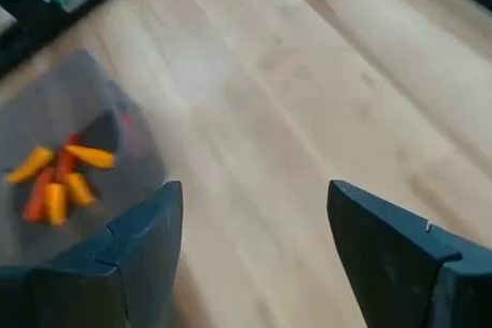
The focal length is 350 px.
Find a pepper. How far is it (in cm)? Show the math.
Pixel: (42, 156)
Endpoints: (15, 182), (48, 150)
Span in pixels = √((48 − 15)² + (182 − 150)²) = 46 px
Real span ≈ 5.1 cm
Distance = focal length × real span / span in pixels = 350 × 5.1 / 46 = 38.8 cm
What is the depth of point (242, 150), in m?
0.308
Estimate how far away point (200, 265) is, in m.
0.281
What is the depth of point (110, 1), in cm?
46.1
